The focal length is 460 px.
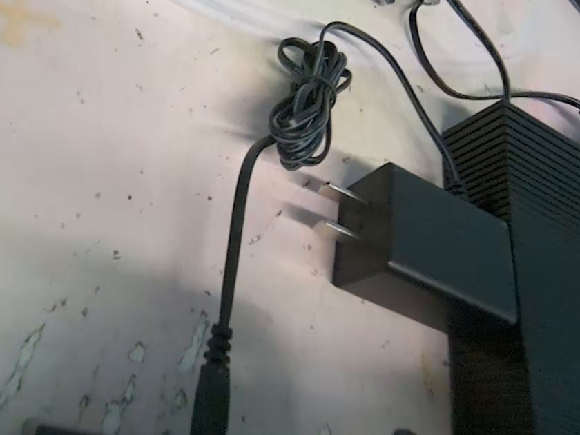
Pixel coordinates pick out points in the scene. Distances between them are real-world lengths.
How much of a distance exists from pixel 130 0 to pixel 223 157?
0.203 ft

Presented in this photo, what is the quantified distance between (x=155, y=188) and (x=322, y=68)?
0.236ft

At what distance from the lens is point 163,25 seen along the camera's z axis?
15.4 centimetres

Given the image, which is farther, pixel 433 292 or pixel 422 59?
pixel 422 59

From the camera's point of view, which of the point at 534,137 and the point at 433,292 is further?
the point at 534,137

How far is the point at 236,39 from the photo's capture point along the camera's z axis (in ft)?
0.560

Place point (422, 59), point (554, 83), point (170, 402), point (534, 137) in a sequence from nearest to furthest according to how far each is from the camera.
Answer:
point (170, 402) < point (534, 137) < point (422, 59) < point (554, 83)

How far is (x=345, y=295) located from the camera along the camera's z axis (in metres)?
0.160

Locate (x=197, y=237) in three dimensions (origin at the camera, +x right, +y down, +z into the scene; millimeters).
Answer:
(-29, 6, 136)

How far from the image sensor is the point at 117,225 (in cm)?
12.3

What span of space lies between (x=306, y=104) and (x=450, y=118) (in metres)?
0.099

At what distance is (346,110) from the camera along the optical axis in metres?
0.191

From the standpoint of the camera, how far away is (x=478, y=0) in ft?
0.928

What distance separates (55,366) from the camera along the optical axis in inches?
4.11

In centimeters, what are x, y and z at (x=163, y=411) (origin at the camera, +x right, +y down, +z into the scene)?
(-3.3, 4.6, 11.6)

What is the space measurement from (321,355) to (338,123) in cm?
8.3

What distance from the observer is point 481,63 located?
0.850 feet

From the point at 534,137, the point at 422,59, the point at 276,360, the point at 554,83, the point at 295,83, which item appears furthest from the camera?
the point at 554,83

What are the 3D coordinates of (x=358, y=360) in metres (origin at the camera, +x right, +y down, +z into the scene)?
(0.019, 0.041, 0.155)

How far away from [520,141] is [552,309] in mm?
60

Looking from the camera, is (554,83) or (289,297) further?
(554,83)

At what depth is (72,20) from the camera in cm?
13.5

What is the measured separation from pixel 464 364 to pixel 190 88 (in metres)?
0.125
